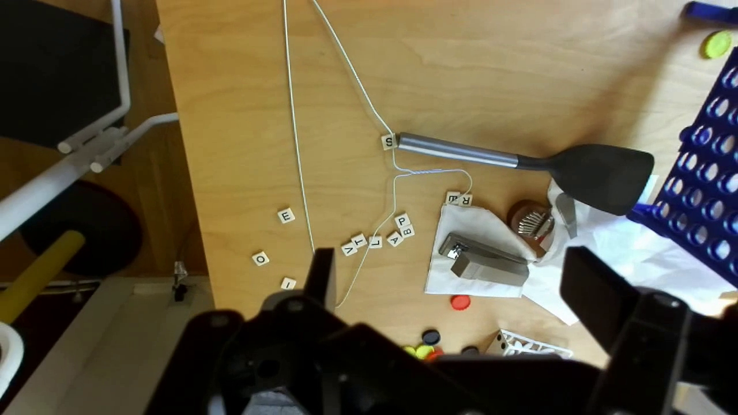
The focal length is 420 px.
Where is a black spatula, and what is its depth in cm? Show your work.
Pixel: (601, 172)
Opposite edges: (399, 134), (644, 186)
Size in pixels = √((644 − 399)² + (186 − 134)²) = 250 px
True size ≈ 33.4 cm
Depth = focal length × true size ÷ size in pixels = 420 × 33.4 ÷ 250 = 56.1 cm
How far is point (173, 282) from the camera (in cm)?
146.3
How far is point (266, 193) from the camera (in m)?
0.570
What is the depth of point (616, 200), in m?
0.579
